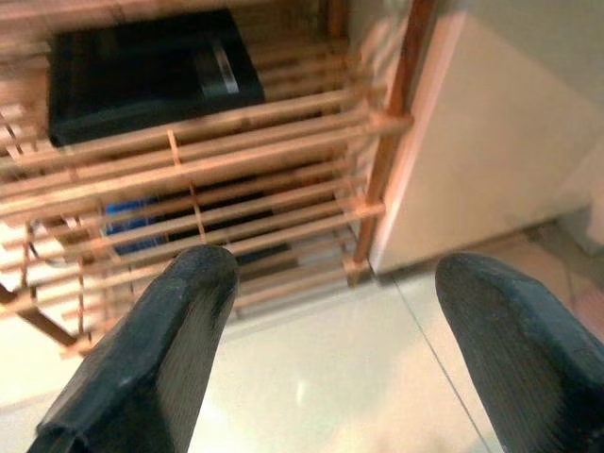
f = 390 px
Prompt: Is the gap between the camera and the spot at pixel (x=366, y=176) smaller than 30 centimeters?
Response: No

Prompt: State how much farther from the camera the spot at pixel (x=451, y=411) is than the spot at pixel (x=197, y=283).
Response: The offset in depth of the spot at pixel (x=451, y=411) relative to the spot at pixel (x=197, y=283) is 65.4 centimeters.

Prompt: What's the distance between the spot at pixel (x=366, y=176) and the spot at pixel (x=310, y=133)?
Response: The actual distance between the spot at pixel (x=366, y=176) and the spot at pixel (x=310, y=133) is close to 16.1 centimeters.

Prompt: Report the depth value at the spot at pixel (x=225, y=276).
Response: Along the camera's viewing axis, the spot at pixel (x=225, y=276) is 9.1 centimeters out.

